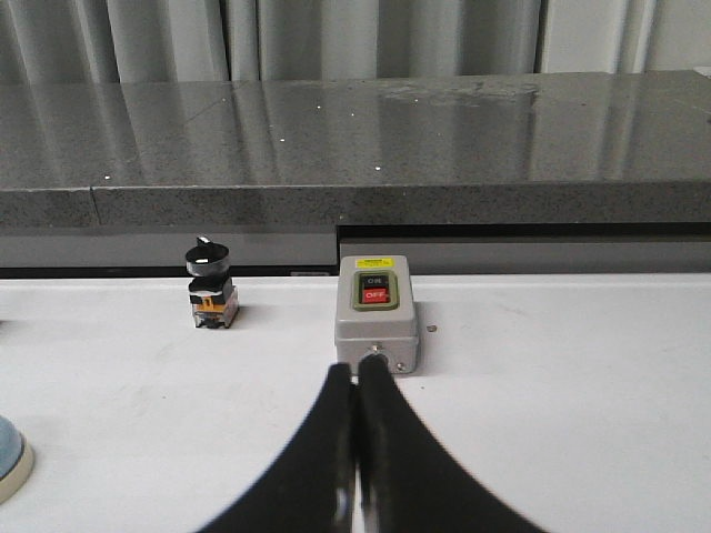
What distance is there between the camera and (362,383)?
100 mm

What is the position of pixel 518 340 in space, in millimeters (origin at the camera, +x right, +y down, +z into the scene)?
(131, 68, 433)

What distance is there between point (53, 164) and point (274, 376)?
13.79 inches

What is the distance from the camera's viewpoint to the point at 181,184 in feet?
1.652

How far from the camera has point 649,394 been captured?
0.374 meters

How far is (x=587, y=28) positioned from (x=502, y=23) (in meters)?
0.146

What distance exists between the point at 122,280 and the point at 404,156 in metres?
0.309

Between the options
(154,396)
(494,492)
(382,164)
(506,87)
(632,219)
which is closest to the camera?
(494,492)

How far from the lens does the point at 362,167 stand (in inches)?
21.27

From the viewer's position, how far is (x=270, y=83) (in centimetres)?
100.0

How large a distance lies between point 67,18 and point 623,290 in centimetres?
106.9

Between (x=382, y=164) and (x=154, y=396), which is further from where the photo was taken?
(x=382, y=164)

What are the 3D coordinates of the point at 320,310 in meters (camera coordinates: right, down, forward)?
(-0.028, 0.050, 0.483)

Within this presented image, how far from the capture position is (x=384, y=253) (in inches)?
20.90

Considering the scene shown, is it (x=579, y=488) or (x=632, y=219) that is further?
(x=632, y=219)

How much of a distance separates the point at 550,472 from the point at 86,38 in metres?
1.087

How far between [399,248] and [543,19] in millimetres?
697

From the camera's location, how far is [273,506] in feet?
0.213

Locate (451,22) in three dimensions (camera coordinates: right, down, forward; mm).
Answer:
(184, -426, 1016)

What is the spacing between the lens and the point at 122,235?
531mm

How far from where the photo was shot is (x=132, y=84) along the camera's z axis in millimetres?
1009

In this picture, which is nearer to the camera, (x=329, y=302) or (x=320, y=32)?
(x=329, y=302)

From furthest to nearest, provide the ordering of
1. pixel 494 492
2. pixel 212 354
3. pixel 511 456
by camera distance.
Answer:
pixel 212 354, pixel 511 456, pixel 494 492
